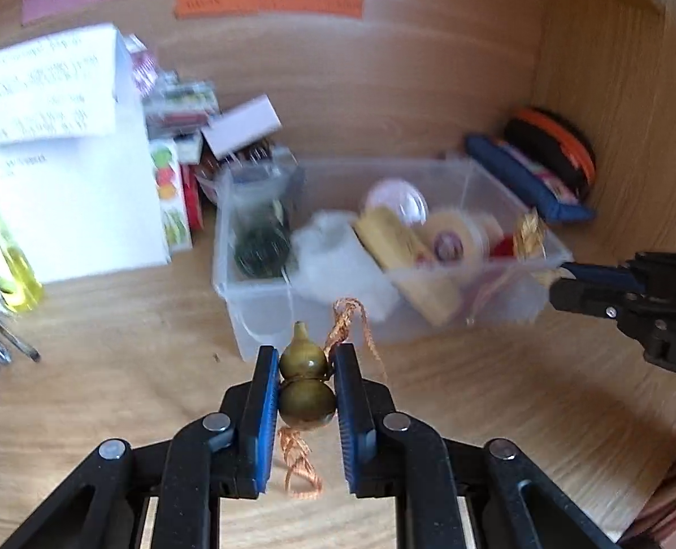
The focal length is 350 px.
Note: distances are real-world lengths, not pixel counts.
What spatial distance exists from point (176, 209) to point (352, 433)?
25.8 centimetres

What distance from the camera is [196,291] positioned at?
0.874 feet

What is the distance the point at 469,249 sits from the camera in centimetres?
26.0

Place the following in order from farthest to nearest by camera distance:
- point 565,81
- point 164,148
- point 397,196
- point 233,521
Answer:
point 565,81, point 397,196, point 164,148, point 233,521

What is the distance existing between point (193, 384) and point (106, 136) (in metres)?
0.184

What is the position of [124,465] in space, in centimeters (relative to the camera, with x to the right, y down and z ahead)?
(-4.7, 4.4, 5.9)

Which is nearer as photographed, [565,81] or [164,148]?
[164,148]

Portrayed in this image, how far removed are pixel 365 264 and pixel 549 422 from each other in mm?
181

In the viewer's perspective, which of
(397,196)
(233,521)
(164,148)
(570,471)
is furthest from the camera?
(397,196)

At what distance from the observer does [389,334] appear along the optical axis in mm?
238

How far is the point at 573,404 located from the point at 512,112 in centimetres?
44.7

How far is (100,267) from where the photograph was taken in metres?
0.264

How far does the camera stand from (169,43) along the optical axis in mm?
258

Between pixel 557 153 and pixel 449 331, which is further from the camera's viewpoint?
pixel 557 153

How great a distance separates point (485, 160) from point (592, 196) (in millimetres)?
173

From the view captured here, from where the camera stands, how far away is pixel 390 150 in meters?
0.445

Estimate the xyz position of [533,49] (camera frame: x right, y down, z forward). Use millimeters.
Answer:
(313, -343, 393)

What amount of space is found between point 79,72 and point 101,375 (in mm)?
199

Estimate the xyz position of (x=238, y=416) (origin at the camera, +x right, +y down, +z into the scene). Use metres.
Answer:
(-0.026, 0.039, 0.086)

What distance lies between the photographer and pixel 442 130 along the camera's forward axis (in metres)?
0.453

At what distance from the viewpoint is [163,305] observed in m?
0.250

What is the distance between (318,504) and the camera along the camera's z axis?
158 millimetres

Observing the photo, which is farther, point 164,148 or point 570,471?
point 164,148
